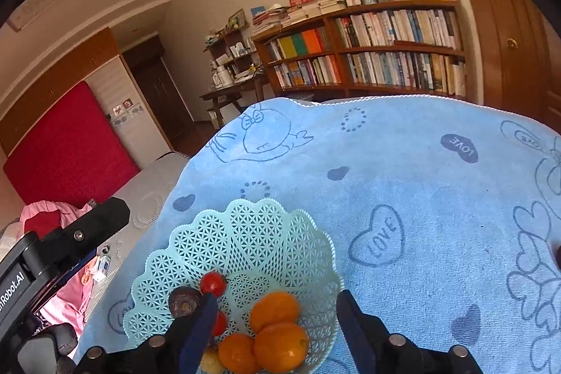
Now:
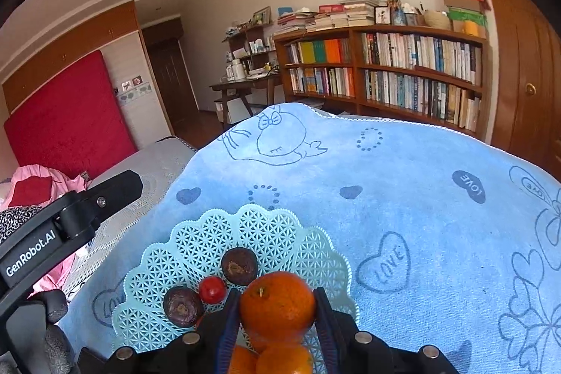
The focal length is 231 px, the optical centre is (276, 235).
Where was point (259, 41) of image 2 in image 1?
[239, 44]
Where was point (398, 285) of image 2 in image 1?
[393, 257]
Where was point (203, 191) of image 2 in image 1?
[197, 196]
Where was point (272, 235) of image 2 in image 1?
[262, 225]
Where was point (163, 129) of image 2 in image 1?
[162, 146]
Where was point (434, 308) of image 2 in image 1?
[434, 274]
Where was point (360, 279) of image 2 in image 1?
[353, 256]
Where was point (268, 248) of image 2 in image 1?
[260, 238]
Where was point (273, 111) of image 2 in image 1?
[254, 110]
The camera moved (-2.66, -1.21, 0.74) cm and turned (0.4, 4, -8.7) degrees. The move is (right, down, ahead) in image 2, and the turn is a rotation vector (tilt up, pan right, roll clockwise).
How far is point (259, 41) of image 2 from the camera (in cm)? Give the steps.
In image 1: (239, 44)
Lens distortion: too large to triangulate
Estimated depth ≈ 173.2 cm
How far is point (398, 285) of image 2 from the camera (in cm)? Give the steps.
In image 1: (393, 257)
Lens distortion: too large to triangulate
Estimated depth ≈ 20.3 cm
